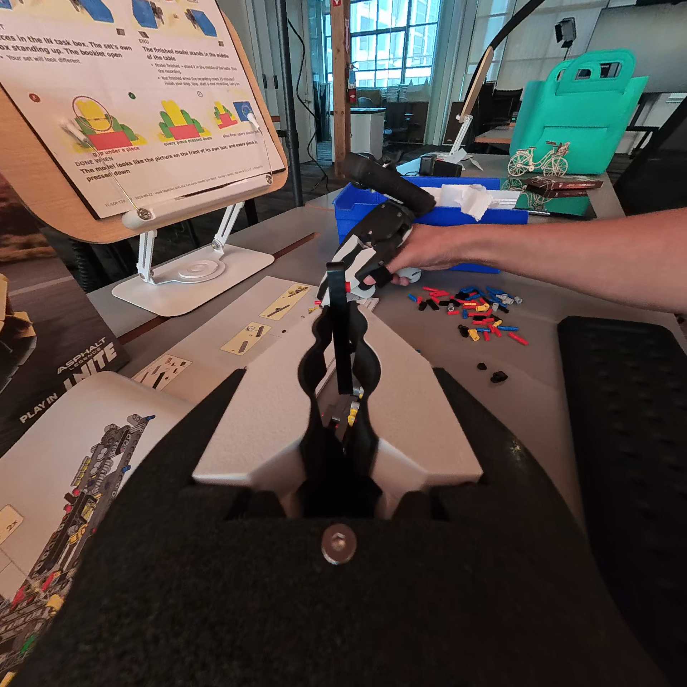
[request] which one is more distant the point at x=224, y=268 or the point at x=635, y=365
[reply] The point at x=224, y=268.
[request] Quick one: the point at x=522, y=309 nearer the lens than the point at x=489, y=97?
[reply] Yes.
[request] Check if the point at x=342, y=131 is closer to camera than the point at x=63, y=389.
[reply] No.
